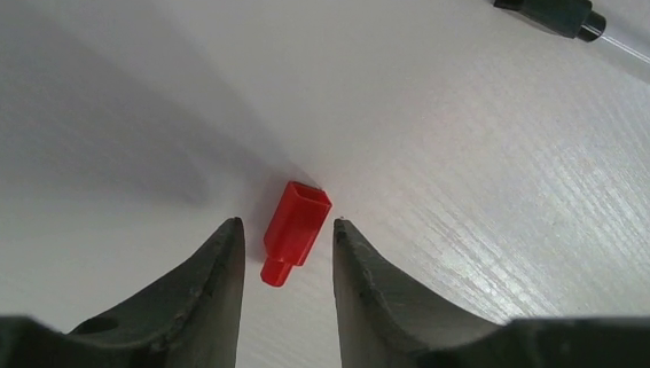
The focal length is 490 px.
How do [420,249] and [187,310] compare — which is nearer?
[187,310]

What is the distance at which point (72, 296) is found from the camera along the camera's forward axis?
15.4cm

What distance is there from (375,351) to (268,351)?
0.414 ft

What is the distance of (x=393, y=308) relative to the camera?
0.080 meters

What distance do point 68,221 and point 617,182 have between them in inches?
7.69

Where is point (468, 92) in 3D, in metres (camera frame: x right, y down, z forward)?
(0.045, -0.029, 0.159)

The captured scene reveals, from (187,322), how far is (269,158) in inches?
3.32

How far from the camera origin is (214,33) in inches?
5.13

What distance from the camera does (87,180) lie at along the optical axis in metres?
0.138

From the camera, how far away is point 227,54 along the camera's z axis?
5.26 inches

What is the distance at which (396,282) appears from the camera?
0.311 feet

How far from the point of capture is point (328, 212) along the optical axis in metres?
0.166

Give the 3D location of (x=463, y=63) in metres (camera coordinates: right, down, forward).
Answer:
(0.043, -0.037, 0.154)

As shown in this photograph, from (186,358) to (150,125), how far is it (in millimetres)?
87

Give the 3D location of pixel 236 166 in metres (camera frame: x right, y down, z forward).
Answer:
(-0.027, -0.005, 0.149)

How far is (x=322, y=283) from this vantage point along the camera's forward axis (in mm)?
178

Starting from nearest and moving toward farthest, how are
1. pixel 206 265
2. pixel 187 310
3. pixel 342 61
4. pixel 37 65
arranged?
pixel 187 310 → pixel 206 265 → pixel 37 65 → pixel 342 61

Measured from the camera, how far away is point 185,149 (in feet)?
0.467

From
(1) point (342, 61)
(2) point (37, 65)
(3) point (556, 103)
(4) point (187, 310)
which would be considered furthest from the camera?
(3) point (556, 103)

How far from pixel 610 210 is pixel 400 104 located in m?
0.105

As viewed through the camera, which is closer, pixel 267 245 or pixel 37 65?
pixel 37 65

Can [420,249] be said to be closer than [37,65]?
No

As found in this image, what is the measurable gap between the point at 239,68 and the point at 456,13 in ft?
0.218
